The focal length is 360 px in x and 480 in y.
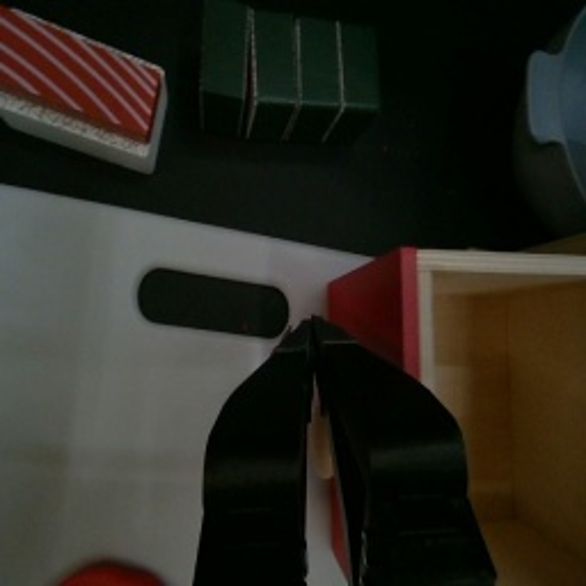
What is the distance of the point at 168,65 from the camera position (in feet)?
0.689

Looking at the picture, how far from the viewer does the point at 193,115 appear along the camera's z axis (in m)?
0.210
